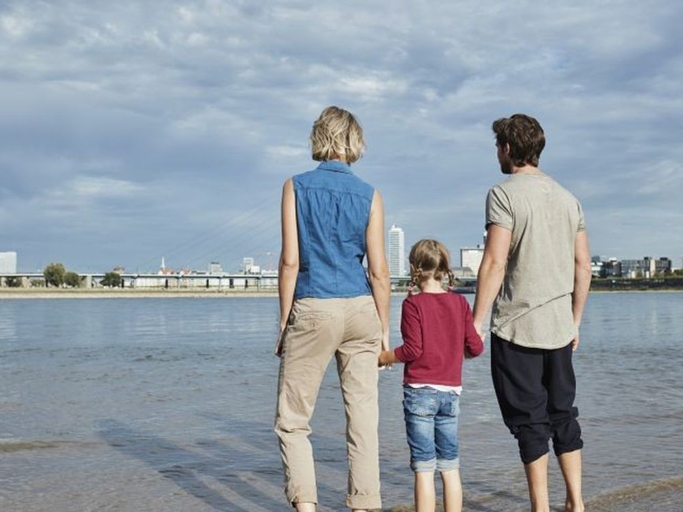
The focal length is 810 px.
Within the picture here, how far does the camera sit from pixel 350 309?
422 cm

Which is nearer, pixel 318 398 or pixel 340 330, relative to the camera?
pixel 340 330

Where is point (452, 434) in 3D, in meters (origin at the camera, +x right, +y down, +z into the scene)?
(0.61, 0.98, 4.52)

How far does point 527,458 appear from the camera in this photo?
4.71m

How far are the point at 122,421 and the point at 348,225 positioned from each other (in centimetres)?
575

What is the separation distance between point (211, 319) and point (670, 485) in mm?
39769

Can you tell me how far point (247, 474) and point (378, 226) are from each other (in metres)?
2.91

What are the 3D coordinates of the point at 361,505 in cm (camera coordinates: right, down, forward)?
(10, 131, 430)

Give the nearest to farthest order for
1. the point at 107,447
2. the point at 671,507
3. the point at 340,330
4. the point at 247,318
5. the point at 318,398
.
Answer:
the point at 340,330 < the point at 671,507 < the point at 107,447 < the point at 318,398 < the point at 247,318

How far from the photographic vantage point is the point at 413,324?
438cm

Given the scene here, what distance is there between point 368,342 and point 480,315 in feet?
2.04

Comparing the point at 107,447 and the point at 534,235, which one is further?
the point at 107,447

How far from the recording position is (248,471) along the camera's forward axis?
6475mm

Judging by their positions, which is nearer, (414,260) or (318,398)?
(414,260)

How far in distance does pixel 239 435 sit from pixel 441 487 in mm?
2917

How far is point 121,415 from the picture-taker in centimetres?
949

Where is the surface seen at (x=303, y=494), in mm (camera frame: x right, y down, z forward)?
(-198, 1228, 4222)

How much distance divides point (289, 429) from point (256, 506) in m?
1.36

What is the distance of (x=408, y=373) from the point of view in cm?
437

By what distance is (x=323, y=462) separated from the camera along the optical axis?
22.3 ft

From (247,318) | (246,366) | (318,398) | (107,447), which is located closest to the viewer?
(107,447)

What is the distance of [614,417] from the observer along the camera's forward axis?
913 cm

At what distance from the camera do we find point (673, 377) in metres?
13.3
